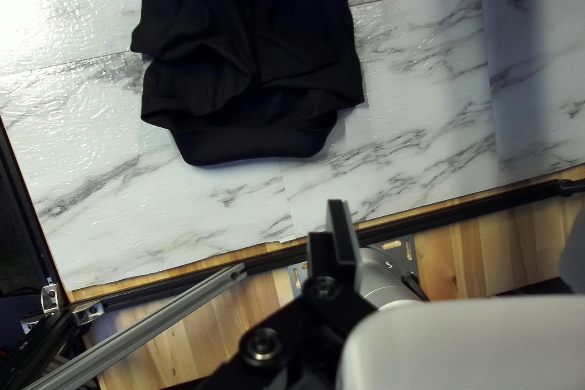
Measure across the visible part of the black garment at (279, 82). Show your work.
Real span ≈ 26.2 cm
Edges: (144, 82), (361, 82)
Span in pixels = 361 − 144 = 217 px
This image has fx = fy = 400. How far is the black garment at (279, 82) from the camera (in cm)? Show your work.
Depth = focal length × real span / span in pixels = 400 × 26.2 / 217 = 48.3 cm
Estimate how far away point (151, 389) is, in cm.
57.1
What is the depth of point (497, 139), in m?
0.573
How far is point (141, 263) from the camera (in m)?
0.529
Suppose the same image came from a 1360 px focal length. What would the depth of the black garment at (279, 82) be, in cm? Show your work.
Depth = focal length × real span / span in pixels = 1360 × 26.2 / 217 = 164.2 cm
